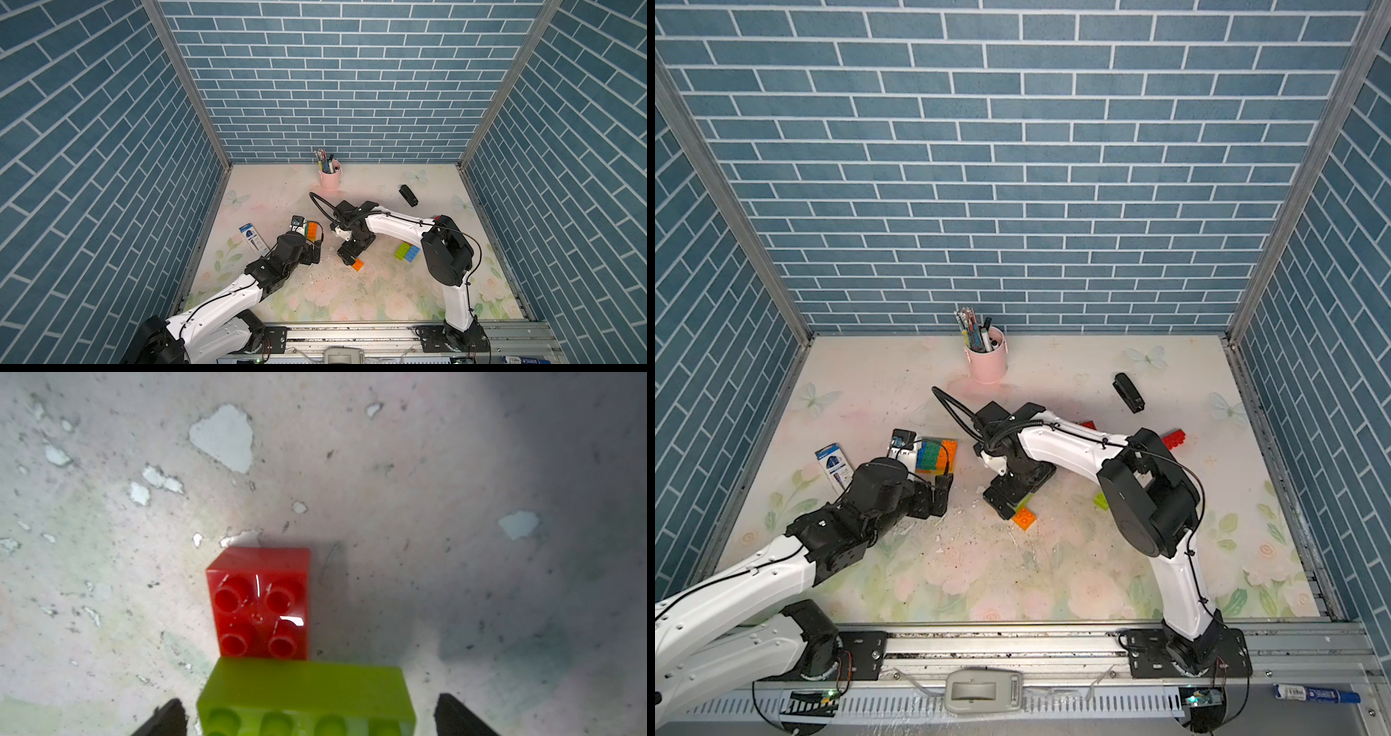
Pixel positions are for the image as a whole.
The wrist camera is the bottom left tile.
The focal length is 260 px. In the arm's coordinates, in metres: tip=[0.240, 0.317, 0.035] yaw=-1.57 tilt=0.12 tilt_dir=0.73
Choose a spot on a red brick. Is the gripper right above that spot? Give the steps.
Red brick: at (261, 605)
Spot straight below the gripper: (304, 706)
Offset right in the picture ≈ -0.015 m
Offset up in the picture ≈ 0.038 m
Picture right, in the arm's axes = (cos(yaw), sin(yaw)) = (cos(-1.57), sin(-1.57)) = (0.001, -1.000)
Picture up, in the arm's axes = (-sin(yaw), cos(yaw)) = (1.000, 0.001)
Move = offset right × picture right + offset up × picture up = -0.015 × (0.001, -1.000) + 0.038 × (1.000, 0.001) = (0.038, 0.015) m
Goal = tip + move = (0.240, 0.317) + (0.038, 0.015) = (0.278, 0.332) m
Length of the move = √(0.038² + 0.015²) = 0.041 m
Lined up (within 0.02 m)? 0.041 ≥ 0.02, so no
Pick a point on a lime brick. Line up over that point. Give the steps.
Lime brick: at (306, 719)
Spot straight below the gripper: (304, 706)
Offset right in the picture ≈ 0.001 m
Offset up in the picture ≈ 0.012 m (measured in the arm's xy plane; from this camera angle, the point appears below the landing spot)
Picture right, in the arm's axes = (cos(yaw), sin(yaw)) = (cos(-1.57), sin(-1.57)) = (0.001, -1.000)
Picture up, in the arm's axes = (-sin(yaw), cos(yaw)) = (1.000, 0.001)
Move = offset right × picture right + offset up × picture up = 0.001 × (0.001, -1.000) + 0.012 × (1.000, 0.001) = (0.012, -0.001) m
Goal = tip + move = (0.240, 0.317) + (0.012, -0.001) = (0.252, 0.316) m
Length of the move = √(0.012² + (-0.001)²) = 0.012 m
Lined up before moving (within 0.02 m)? 0.012 < 0.02, so yes
